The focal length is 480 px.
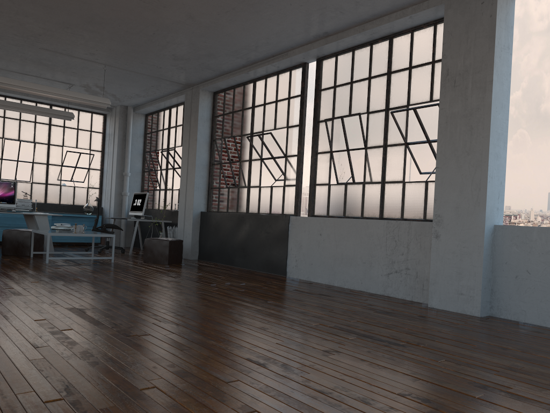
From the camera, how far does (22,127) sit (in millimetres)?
10487

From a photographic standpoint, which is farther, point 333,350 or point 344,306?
point 344,306

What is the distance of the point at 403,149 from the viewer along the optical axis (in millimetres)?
5671

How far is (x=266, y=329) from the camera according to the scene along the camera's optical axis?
3.50m

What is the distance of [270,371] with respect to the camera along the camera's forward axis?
8.35ft

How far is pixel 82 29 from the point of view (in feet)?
21.3

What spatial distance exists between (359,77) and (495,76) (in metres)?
2.04

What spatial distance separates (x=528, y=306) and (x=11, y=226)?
9.43 m

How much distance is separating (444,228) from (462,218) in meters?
0.22

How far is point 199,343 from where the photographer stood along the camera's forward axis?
301 cm

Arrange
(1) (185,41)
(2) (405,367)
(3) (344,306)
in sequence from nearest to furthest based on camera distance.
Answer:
(2) (405,367) < (3) (344,306) < (1) (185,41)

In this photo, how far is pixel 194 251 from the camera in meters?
8.88

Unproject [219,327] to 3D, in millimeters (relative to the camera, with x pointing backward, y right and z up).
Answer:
(-3500, -409, -789)

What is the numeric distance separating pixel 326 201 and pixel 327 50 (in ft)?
6.76

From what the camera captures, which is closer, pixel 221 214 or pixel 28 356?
pixel 28 356

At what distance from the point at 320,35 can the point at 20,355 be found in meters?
5.23

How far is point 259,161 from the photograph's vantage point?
309 inches

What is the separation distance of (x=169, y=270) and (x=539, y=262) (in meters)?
4.76

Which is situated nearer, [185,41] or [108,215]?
[185,41]

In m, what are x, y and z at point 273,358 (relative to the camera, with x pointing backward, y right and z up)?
(-2.79, -0.01, -0.81)

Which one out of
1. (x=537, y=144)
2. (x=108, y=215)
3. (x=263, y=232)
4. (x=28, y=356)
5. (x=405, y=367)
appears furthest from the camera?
(x=537, y=144)

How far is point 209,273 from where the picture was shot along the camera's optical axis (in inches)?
269

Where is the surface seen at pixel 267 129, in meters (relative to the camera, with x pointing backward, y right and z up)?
(-7.74, -0.13, 1.47)
